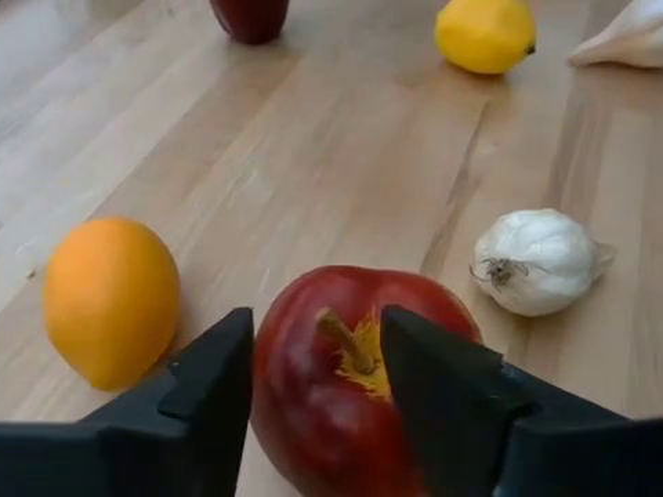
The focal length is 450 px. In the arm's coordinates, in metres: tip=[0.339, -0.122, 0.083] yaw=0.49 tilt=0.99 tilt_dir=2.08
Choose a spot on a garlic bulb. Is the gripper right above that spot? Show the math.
Garlic bulb: pixel (540, 261)
Spot straight below the gripper: (312, 349)
Error right in the picture ≈ 0.094 m
Error up in the picture ≈ 0.053 m
Picture right, in the arm's axes = (cos(yaw), sin(yaw)) = (cos(0.49), sin(0.49)) = (0.882, 0.471)
Picture up, in the arm's axes = (-sin(yaw), cos(yaw)) = (-0.471, 0.882)
Move = error right × picture right + error up × picture up = 0.094 × (0.882, 0.471) + 0.053 × (-0.471, 0.882) = (0.058, 0.091) m
Target = tip + move = (0.339, -0.122) + (0.058, 0.091) = (0.397, -0.031) m
Distance to move = √(0.058² + 0.091²) = 0.108 m
Lined up (within 0.02 m)? 0.108 ≥ 0.02, so no
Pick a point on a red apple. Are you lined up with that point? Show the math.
Red apple: pixel (326, 420)
Spot straight below the gripper: (312, 349)
Error right in the picture ≈ 0.002 m
Error up in the picture ≈ -0.017 m
Picture right, in the arm's axes = (cos(yaw), sin(yaw)) = (cos(0.49), sin(0.49)) = (0.882, 0.471)
Picture up, in the arm's axes = (-sin(yaw), cos(yaw)) = (-0.471, 0.882)
Move = error right × picture right + error up × picture up = 0.002 × (0.882, 0.471) + (-0.017) × (-0.471, 0.882) = (0.010, -0.014) m
Target = tip + move = (0.339, -0.122) + (0.010, -0.014) = (0.349, -0.136) m
Distance to move = √(0.010² + (-0.014)²) = 0.017 m
Lined up (within 0.02 m)? 0.017 < 0.02, so yes
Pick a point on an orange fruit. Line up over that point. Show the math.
Orange fruit: pixel (111, 290)
Spot straight below the gripper: (312, 349)
Error right in the picture ≈ -0.075 m
Error up in the picture ≈ 0.042 m
Picture right, in the arm's axes = (cos(yaw), sin(yaw)) = (cos(0.49), sin(0.49)) = (0.882, 0.471)
Picture up, in the arm's axes = (-sin(yaw), cos(yaw)) = (-0.471, 0.882)
Move = error right × picture right + error up × picture up = -0.075 × (0.882, 0.471) + 0.042 × (-0.471, 0.882) = (-0.086, 0.002) m
Target = tip + move = (0.339, -0.122) + (-0.086, 0.002) = (0.253, -0.120) m
Distance to move = √((-0.086)² + 0.002²) = 0.086 m
Lined up before the move (within 0.02 m)? 0.086 ≥ 0.02, so no
